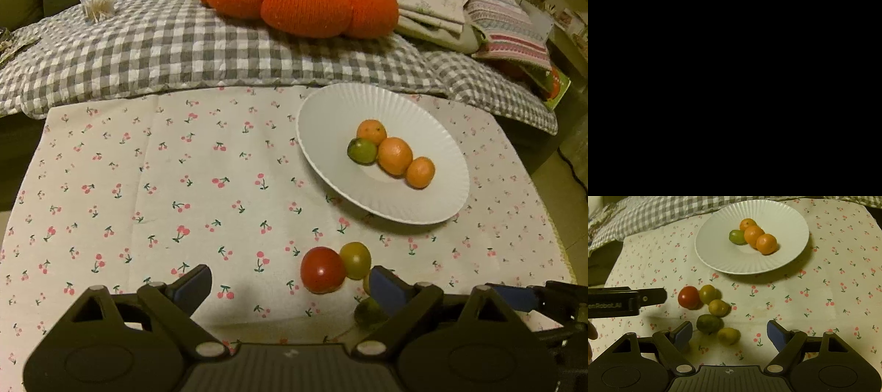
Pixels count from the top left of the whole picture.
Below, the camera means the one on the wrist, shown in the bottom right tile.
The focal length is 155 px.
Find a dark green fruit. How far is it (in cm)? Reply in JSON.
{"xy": [708, 324], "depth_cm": 21.6}
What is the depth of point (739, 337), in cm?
21.2
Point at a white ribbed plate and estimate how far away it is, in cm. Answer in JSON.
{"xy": [792, 221], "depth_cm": 26.4}
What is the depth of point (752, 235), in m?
0.259
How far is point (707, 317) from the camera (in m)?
0.219
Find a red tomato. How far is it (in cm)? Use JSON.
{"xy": [688, 297], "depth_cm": 23.9}
